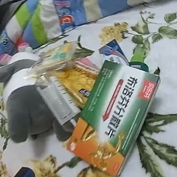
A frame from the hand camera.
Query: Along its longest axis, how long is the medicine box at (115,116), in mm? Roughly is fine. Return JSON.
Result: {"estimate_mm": 145}
